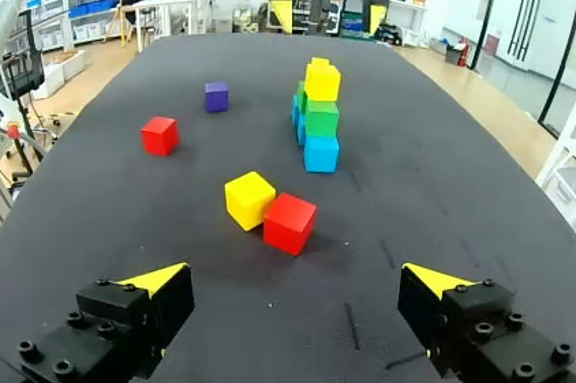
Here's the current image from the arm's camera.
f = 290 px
Query: open gripper how much for the red cube at column 290, row 217?
Result: 33 mm
Query: Is the green cube at column 322, row 115 nearer the camera than the red cube at column 290, row 217, or is it the reverse?
Result: the red cube
